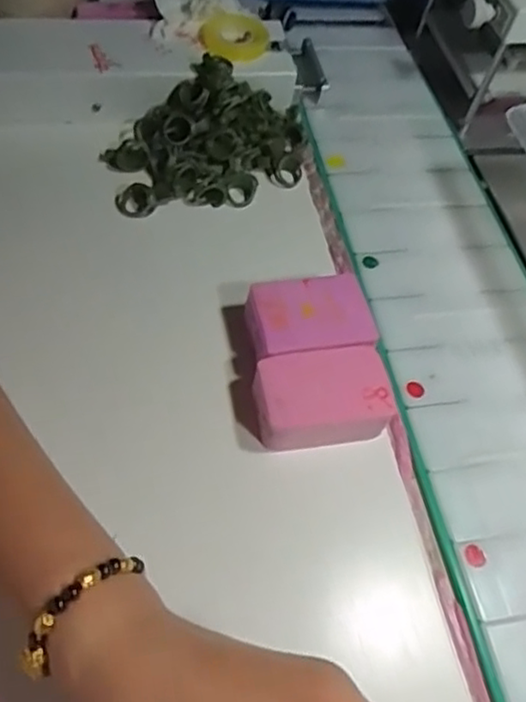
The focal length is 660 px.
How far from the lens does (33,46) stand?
0.46 m

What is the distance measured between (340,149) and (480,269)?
13.8 cm

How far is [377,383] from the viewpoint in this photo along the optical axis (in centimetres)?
37.0

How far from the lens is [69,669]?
229mm

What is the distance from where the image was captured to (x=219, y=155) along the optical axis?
45.6 centimetres

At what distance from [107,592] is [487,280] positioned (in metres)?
0.32

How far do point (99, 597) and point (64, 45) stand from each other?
392 mm

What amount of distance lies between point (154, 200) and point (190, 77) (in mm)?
102

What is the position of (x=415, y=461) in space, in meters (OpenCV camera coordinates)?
(0.084, 0.060, 0.377)

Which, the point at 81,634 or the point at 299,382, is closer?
the point at 81,634

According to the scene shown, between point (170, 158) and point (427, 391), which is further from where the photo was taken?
point (170, 158)

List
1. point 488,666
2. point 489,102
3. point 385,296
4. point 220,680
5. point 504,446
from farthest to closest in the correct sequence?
point 489,102
point 385,296
point 504,446
point 488,666
point 220,680

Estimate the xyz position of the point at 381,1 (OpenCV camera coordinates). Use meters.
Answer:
(0.115, -0.338, 0.625)

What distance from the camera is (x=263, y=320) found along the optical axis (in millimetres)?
377

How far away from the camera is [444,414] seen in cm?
39.2

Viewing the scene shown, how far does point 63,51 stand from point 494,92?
13.23 inches

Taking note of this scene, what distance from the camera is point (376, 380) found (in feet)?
1.22

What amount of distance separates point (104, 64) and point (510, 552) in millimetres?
401

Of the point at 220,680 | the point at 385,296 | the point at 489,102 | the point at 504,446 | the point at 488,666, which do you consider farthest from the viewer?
the point at 489,102

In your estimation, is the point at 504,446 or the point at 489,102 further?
the point at 489,102

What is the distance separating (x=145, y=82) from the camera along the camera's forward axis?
18.19 inches

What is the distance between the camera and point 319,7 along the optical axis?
0.60 metres

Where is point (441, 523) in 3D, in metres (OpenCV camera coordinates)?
(0.093, 0.089, 0.361)
